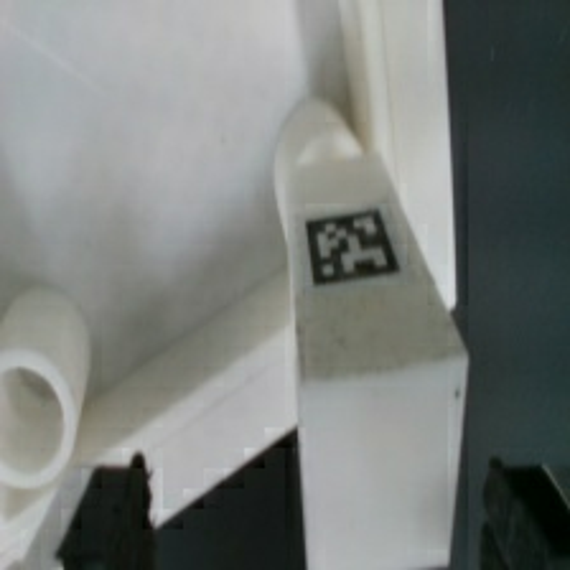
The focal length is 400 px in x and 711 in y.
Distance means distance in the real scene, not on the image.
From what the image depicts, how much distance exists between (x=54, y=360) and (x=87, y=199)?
0.036 metres

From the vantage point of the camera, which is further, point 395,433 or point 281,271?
point 281,271

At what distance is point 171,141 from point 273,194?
4.2 centimetres

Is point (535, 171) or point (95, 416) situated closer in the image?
point (95, 416)

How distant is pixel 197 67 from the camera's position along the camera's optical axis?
15.1 cm

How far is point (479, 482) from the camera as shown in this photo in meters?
0.249

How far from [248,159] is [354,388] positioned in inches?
3.91

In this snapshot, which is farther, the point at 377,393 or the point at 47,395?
the point at 47,395

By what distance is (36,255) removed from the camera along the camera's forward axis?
156 millimetres

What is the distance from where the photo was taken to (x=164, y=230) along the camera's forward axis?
16.4 centimetres

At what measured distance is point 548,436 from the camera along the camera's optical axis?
0.252 metres

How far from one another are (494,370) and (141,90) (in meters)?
0.199

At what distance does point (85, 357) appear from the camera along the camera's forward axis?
16.6cm

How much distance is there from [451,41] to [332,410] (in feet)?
0.430

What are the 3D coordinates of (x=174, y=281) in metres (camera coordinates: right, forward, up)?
(-0.049, 0.170, 0.000)

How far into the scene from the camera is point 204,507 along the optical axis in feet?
0.681

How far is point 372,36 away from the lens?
0.439ft

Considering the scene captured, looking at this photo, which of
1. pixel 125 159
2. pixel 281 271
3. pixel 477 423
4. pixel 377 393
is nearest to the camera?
pixel 377 393

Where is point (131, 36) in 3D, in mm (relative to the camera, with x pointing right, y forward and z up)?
(-56, 144, 49)

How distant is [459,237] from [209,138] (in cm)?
12.3

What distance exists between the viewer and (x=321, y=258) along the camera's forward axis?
10.2cm

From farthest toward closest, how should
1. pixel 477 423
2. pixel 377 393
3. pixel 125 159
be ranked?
1. pixel 477 423
2. pixel 125 159
3. pixel 377 393

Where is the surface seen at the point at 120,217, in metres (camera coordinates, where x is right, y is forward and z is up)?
(-0.066, 0.159, 0.014)
